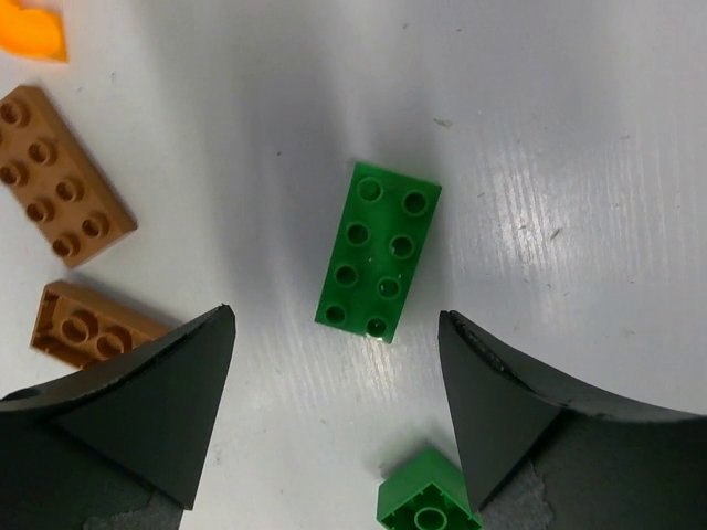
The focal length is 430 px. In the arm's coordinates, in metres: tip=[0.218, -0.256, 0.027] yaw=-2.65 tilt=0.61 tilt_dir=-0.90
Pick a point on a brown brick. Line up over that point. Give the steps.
Brown brick: pixel (93, 327)
Where the gripper would land: (341, 302)
Offset right in the picture: about -0.105 m
Offset up in the picture: about -0.016 m
Picture right, in the arm's axes = (cos(yaw), sin(yaw)) = (cos(-2.65), sin(-2.65)) = (-0.882, -0.472)
Picture up, in the arm's axes = (-sin(yaw), cos(yaw)) = (0.472, -0.882)
Move = offset right * picture right + offset up * picture up = -0.105 * (-0.882, -0.472) + (-0.016) * (0.472, -0.882) = (0.085, 0.064) m
Goal = tip + move = (0.218, -0.256) + (0.085, 0.064) = (0.303, -0.192) m
Distance to move = sqrt(0.085^2 + 0.064^2) = 0.106 m
Lined up before moving (within 0.02 m)? 0.106 >= 0.02, so no
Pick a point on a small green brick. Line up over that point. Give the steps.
Small green brick: pixel (428, 502)
Where the gripper would land: (341, 302)
Offset right in the picture: about 0.037 m
Offset up in the picture: about -0.081 m
Picture right, in the arm's axes = (cos(yaw), sin(yaw)) = (cos(-2.65), sin(-2.65)) = (-0.882, -0.472)
Picture up, in the arm's axes = (-sin(yaw), cos(yaw)) = (0.472, -0.882)
Move = offset right * picture right + offset up * picture up = 0.037 * (-0.882, -0.472) + (-0.081) * (0.472, -0.882) = (-0.071, 0.054) m
Goal = tip + move = (0.218, -0.256) + (-0.071, 0.054) = (0.147, -0.202) m
Distance to move = sqrt((-0.071)^2 + 0.054^2) = 0.089 m
Lined up before moving (within 0.02 m)? 0.089 >= 0.02, so no
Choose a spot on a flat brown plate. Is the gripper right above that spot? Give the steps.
Flat brown plate: pixel (56, 175)
Where the gripper would land: (341, 302)
Offset right in the picture: about -0.110 m
Offset up in the picture: about 0.046 m
Picture right, in the arm's axes = (cos(yaw), sin(yaw)) = (cos(-2.65), sin(-2.65)) = (-0.882, -0.472)
Picture up, in the arm's axes = (-sin(yaw), cos(yaw)) = (0.472, -0.882)
Move = offset right * picture right + offset up * picture up = -0.110 * (-0.882, -0.472) + 0.046 * (0.472, -0.882) = (0.119, 0.011) m
Goal = tip + move = (0.218, -0.256) + (0.119, 0.011) = (0.337, -0.245) m
Distance to move = sqrt(0.119^2 + 0.011^2) = 0.120 m
Lined up (within 0.02 m)? 0.120 >= 0.02, so no
